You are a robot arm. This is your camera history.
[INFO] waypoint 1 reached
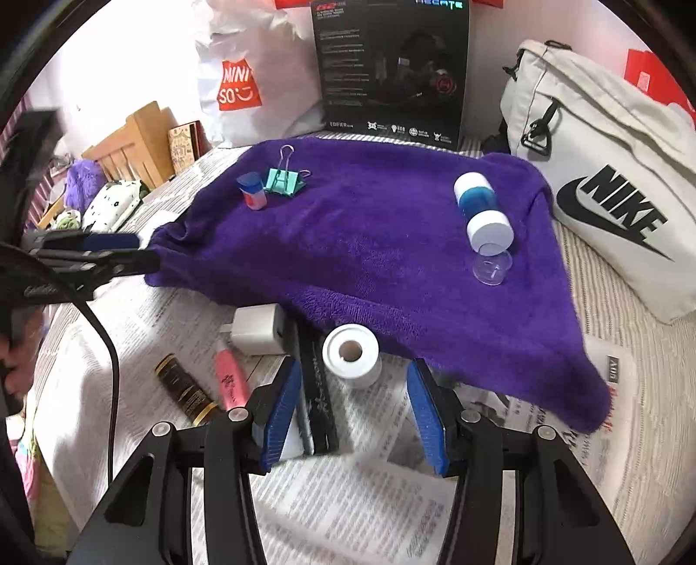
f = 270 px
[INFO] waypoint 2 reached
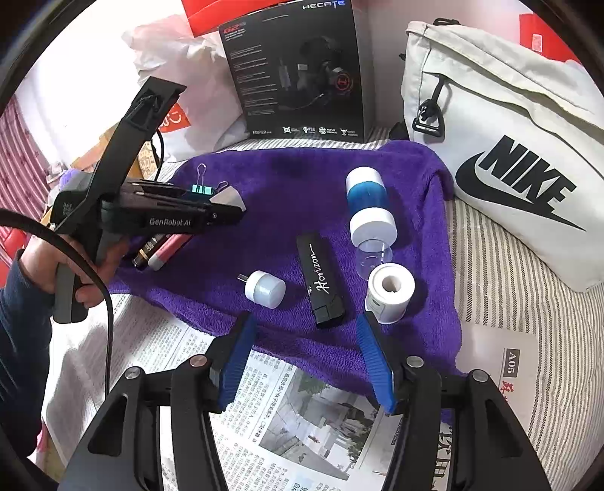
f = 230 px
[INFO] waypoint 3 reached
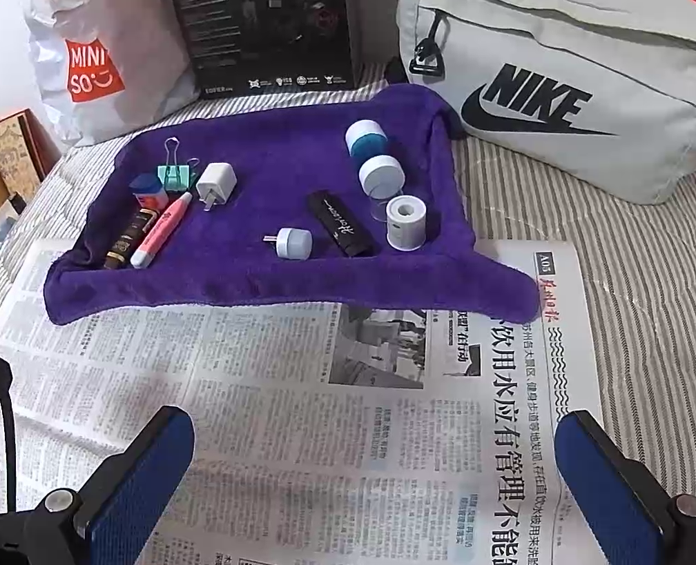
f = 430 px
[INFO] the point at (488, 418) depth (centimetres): 23.7
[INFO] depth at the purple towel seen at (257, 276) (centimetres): 28.5
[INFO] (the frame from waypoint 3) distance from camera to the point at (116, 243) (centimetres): 35.3
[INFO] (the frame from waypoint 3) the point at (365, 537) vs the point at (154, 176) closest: point at (365, 537)
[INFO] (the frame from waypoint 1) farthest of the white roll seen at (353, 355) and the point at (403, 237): point at (403, 237)
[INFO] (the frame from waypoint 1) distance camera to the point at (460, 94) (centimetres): 24.7
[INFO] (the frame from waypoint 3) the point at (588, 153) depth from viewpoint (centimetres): 32.1
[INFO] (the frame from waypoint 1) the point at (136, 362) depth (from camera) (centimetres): 16.4
